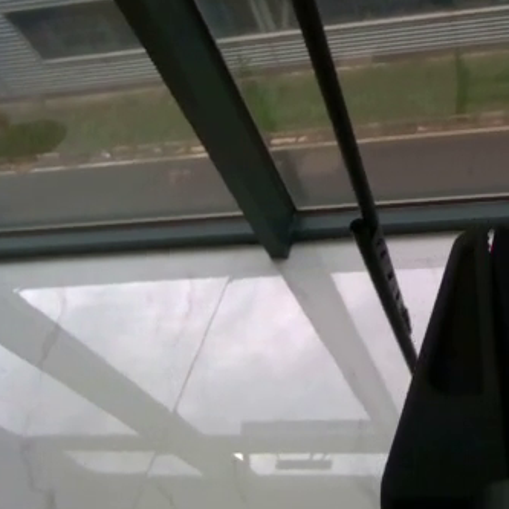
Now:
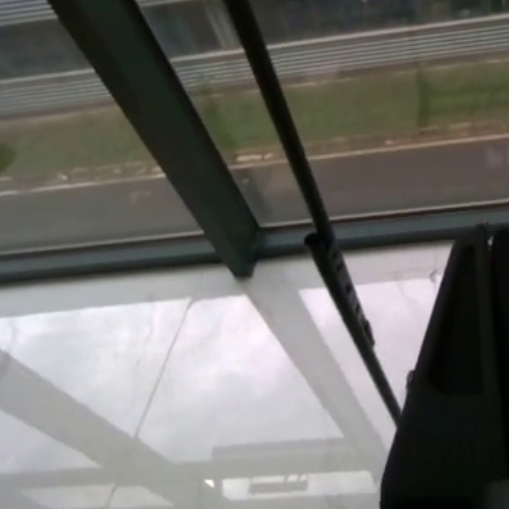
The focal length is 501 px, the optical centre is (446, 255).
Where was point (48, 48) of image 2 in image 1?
[96, 29]
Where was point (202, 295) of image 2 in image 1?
[239, 275]
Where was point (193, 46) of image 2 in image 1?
[233, 29]
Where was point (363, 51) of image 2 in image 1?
[403, 35]
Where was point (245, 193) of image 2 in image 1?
[283, 176]
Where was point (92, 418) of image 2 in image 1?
[132, 388]
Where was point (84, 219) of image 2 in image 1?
[127, 196]
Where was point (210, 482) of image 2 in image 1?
[239, 455]
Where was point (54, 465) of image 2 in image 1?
[96, 431]
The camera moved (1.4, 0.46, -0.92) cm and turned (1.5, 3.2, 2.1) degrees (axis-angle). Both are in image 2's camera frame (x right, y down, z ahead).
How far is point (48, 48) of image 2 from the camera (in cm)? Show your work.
In image 1: (96, 29)
Lens distortion: small
With the camera's turn undone = (96, 29) rotated by (-1.5, -3.2, -2.1) degrees = (49, 49)
Shift in x = 49 − 48 = 1 px, too small to triangulate
Estimated depth ≈ 117.1 cm
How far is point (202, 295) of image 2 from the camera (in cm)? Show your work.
In image 1: (239, 275)
Lens distortion: small
With the camera's turn undone = (239, 275) rotated by (-1.5, -3.2, -2.1) degrees = (206, 297)
Shift in x = 206 − 202 = 4 px, too small to triangulate
Estimated depth ≈ 153.8 cm
